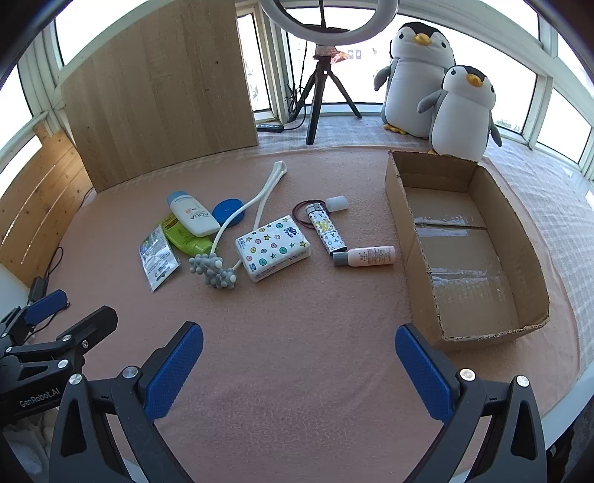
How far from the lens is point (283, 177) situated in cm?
36.4

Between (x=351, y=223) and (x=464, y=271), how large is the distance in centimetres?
16.2

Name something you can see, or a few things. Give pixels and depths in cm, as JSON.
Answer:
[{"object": "pink bottle", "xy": [366, 256], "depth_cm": 24.2}]

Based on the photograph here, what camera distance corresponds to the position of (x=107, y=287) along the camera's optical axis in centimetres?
28.3

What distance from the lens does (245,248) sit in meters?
0.251

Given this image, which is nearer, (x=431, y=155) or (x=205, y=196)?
(x=431, y=155)

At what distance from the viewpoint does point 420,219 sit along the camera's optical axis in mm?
277

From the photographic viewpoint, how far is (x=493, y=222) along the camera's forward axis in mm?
240

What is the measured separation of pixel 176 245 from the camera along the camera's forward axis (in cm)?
29.3

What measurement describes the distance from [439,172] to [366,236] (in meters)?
0.168

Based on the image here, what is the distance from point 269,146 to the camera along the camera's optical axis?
43.7 cm

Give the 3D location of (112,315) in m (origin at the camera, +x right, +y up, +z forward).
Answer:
(-0.129, -0.040, 0.116)

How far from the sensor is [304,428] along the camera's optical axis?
0.549 ft

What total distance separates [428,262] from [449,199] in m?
0.136

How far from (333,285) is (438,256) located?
0.449 ft

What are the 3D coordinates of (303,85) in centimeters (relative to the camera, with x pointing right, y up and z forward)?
(1.2, 38.8, 40.9)

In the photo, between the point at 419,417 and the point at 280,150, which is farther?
the point at 280,150

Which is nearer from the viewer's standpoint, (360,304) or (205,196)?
(360,304)
